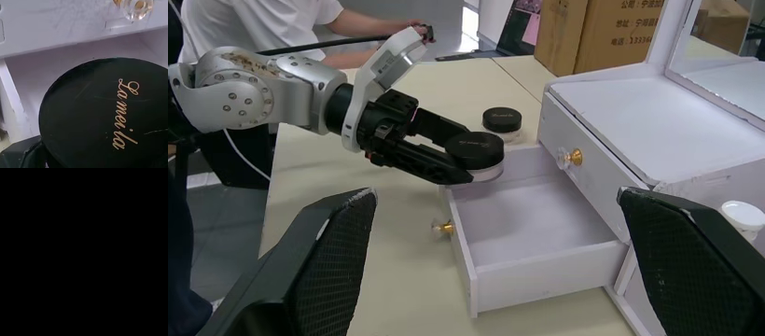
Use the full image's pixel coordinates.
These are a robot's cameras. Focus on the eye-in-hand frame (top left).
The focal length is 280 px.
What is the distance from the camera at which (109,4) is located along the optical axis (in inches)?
5.85

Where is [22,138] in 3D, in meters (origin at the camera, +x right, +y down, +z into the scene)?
(-0.027, 0.024, 0.119)

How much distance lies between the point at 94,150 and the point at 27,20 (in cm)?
8.1

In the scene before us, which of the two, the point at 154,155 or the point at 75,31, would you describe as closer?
the point at 154,155

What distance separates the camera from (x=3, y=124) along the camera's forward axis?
170 mm

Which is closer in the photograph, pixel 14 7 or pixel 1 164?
pixel 1 164

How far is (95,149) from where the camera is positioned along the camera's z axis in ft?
0.242

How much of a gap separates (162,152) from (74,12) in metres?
0.092

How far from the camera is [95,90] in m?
0.089

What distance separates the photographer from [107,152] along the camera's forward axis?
0.073 m

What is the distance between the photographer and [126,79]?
0.091 meters

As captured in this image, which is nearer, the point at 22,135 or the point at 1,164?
the point at 1,164

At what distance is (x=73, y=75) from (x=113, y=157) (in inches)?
1.35

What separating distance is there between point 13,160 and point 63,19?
0.087 m

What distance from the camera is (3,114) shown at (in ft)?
0.535

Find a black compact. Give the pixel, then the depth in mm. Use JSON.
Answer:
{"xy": [124, 130], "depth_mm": 77}

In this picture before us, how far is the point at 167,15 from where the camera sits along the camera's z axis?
0.566 ft

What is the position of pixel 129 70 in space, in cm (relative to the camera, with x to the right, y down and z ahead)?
(1.5, -0.4, 9.4)
